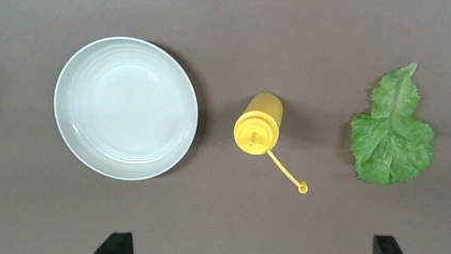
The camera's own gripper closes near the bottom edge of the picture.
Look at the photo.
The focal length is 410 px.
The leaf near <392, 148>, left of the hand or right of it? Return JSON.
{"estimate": "right"}
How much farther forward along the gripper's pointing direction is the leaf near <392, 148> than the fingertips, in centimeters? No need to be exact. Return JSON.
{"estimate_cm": 38}
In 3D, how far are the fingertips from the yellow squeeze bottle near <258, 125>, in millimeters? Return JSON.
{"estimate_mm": 255}
